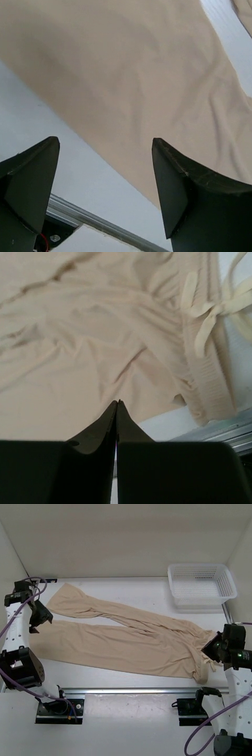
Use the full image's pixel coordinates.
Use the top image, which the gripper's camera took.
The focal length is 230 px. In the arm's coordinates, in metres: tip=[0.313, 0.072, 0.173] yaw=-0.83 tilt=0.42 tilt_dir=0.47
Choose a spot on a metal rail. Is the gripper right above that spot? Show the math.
Metal rail: at (100, 223)
Spot straight below the gripper: (94, 72)
Gap right in the picture ~ 0.000 m
Gap up in the picture ~ -0.312 m
Picture right, in the arm's axes = (cos(yaw), sin(yaw)) = (cos(-0.83), sin(-0.83)) = (0.675, -0.738)
Picture up, in the arm's axes = (-sin(yaw), cos(yaw)) = (0.738, 0.675)
Move = gap right * picture right + gap up * picture up = 0.000 * (0.675, -0.738) + (-0.312) * (0.738, 0.675) = (-0.230, -0.211) m
Goal = tip + move = (0.313, 0.072) + (-0.230, -0.211) = (0.083, -0.139) m
Distance to move = sqrt((-0.230)**2 + (-0.211)**2) = 0.312 m
Lined up (within 0.02 m)? 0.312 >= 0.02, so no
